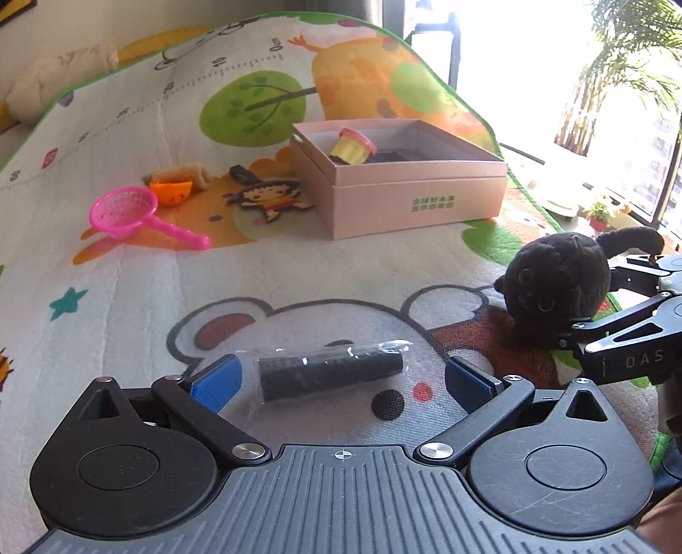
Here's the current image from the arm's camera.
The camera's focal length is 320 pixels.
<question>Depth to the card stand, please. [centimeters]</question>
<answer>Not found</answer>
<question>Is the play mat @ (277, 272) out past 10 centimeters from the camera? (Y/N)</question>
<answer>Y</answer>
